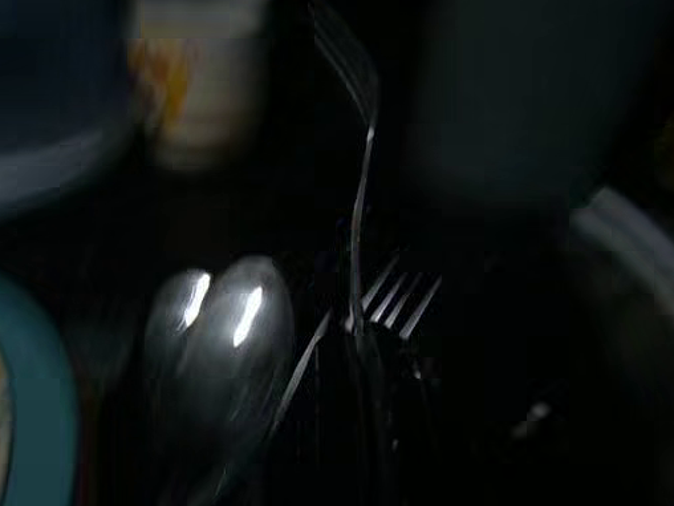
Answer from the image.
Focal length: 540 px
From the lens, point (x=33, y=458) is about 141 mm away.
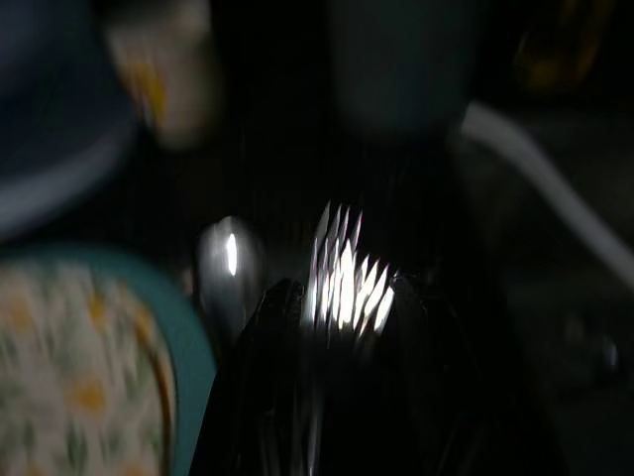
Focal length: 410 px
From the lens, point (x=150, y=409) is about 164 mm away.
